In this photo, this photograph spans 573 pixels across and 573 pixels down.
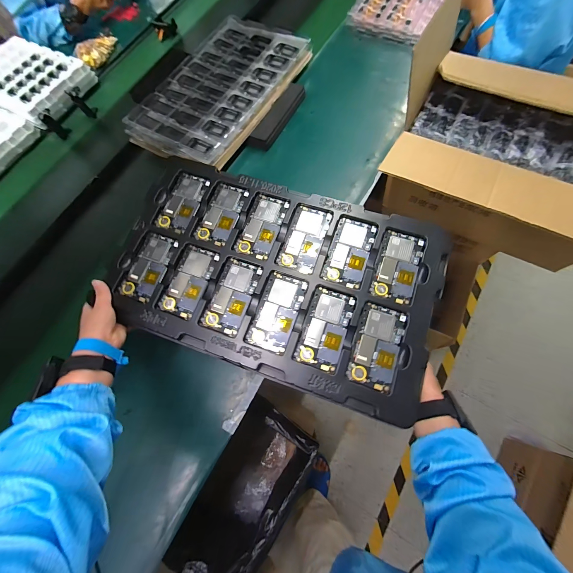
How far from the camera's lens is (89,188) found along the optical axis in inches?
29.00

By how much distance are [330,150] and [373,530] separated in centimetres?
138.9

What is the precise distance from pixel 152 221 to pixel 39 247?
0.453 meters

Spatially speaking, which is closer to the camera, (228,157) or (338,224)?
(338,224)

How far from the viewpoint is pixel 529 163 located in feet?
2.005

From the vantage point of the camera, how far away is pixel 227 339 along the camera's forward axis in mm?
420

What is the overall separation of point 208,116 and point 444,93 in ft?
2.129

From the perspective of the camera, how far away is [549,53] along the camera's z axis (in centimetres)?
66.8

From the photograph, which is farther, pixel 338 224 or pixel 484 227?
pixel 484 227

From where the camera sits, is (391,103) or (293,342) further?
(391,103)

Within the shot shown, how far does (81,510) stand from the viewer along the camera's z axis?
0.253m

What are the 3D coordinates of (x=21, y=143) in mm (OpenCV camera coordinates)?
(-826, -448, 806)

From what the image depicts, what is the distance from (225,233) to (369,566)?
787 mm

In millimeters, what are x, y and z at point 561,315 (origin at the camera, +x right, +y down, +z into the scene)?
(1438, 153, 1353)

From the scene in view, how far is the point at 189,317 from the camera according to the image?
17.31 inches

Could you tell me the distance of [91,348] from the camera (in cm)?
38.7

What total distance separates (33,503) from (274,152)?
76.5 centimetres

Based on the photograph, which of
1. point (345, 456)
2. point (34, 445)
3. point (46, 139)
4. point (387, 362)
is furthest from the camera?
point (345, 456)

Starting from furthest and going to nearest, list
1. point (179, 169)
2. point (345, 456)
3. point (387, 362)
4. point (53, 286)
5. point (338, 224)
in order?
1. point (345, 456)
2. point (53, 286)
3. point (179, 169)
4. point (338, 224)
5. point (387, 362)

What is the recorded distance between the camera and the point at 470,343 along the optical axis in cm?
123.8

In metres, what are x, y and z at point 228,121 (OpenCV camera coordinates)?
(-0.155, -0.439, 0.687)

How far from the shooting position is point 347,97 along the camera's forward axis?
0.762 meters

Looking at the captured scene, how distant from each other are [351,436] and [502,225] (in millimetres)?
984
